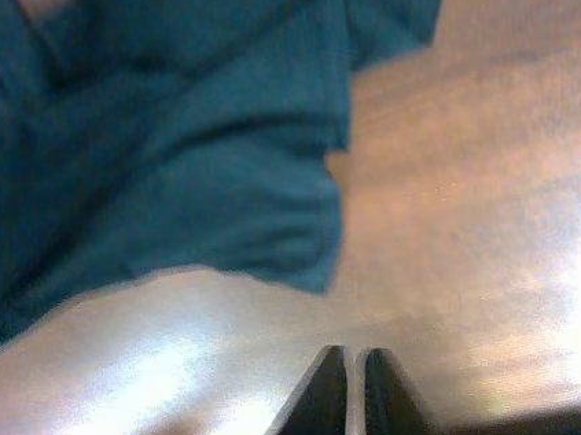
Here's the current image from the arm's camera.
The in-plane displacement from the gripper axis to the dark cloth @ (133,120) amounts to 23 cm to the left and 4 cm down.
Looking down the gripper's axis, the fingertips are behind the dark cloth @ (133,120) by 38 cm.
